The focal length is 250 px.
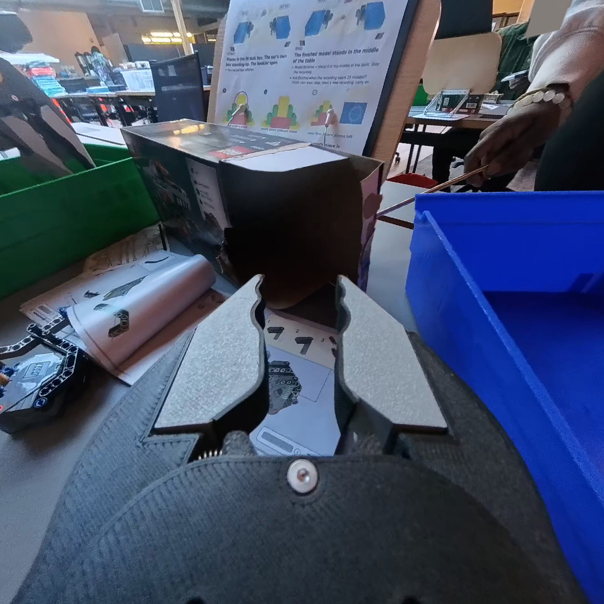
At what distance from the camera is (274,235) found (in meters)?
0.288

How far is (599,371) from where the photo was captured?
0.202 meters

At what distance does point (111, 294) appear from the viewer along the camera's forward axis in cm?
24.7

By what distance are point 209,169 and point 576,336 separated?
355 millimetres

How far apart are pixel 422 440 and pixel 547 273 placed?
0.303 metres

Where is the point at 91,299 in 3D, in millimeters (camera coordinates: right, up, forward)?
(-198, 2, 239)

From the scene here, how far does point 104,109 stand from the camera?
4083mm

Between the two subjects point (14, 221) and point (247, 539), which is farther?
point (14, 221)

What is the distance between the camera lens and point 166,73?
1468 mm

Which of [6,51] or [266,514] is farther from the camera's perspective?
[6,51]

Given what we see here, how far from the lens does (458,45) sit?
1.122 m

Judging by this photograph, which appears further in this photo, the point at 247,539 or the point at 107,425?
the point at 107,425

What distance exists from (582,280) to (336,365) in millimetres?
329

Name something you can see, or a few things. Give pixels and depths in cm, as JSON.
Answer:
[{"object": "open instruction booklet", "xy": [140, 313], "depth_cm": 23.3}, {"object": "partly built black model", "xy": [39, 372], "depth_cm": 19.9}, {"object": "worktop", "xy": [36, 474], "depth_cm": 16.9}, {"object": "blue bin", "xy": [510, 294], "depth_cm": 27.3}, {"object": "instruction board", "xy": [310, 65], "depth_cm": 33.6}, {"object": "dark set box", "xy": [261, 202], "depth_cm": 24.1}]

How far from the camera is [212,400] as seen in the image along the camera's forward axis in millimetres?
68

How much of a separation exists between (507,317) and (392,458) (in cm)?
26.9

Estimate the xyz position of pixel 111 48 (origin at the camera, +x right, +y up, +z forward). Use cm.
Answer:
(-350.5, 465.8, 466.3)

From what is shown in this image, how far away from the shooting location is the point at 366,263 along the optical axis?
26.1 cm
